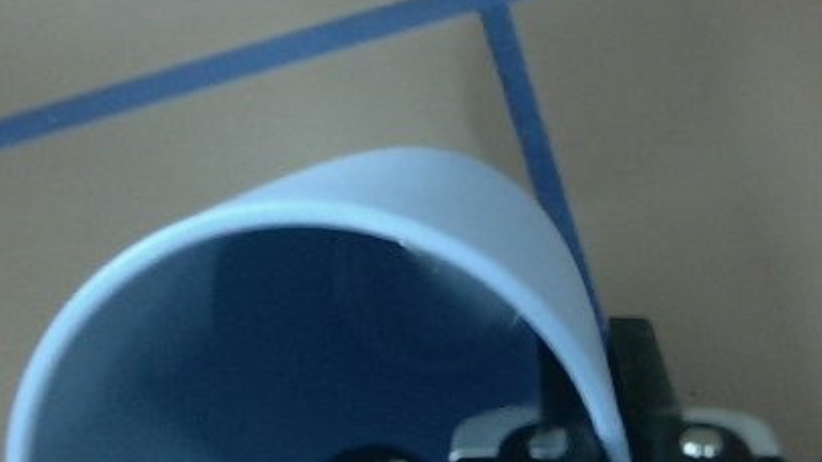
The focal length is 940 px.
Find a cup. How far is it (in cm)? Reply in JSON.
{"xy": [375, 297], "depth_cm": 24.4}
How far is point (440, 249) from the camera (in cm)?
12.4
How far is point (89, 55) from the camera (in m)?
0.320
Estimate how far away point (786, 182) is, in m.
0.311
